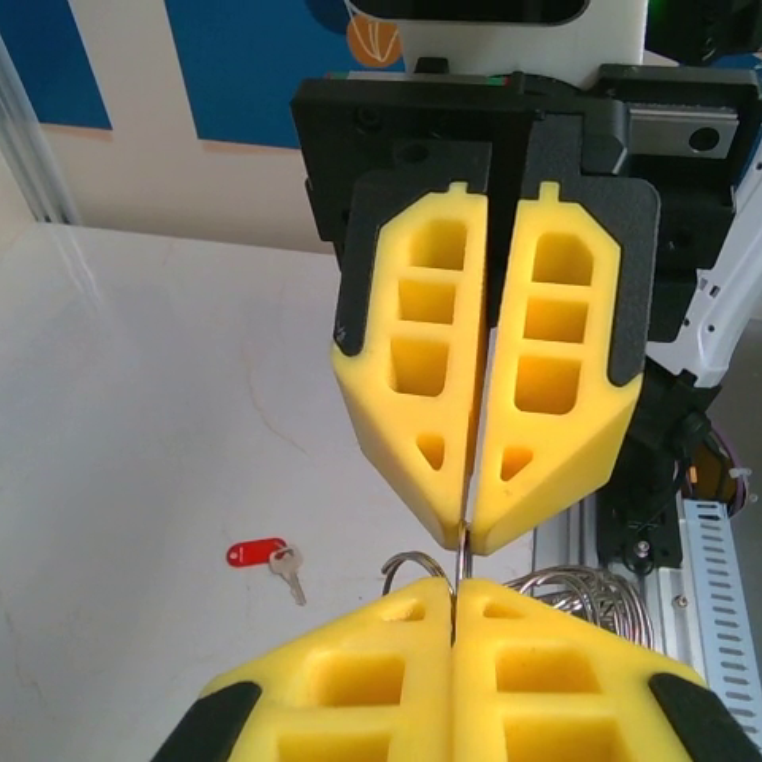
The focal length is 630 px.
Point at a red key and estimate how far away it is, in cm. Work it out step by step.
Pixel: (256, 551)
Edge pixels: (226, 557), (282, 548)
Size in pixels = √((282 − 226)² + (557 − 548)²) = 57 px
True size ≈ 4.7 cm
Depth = focal length × true size ÷ size in pixels = 630 × 4.7 ÷ 57 = 51.9 cm
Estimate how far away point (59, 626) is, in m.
0.474
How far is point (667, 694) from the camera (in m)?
0.060
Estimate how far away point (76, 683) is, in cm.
44.5
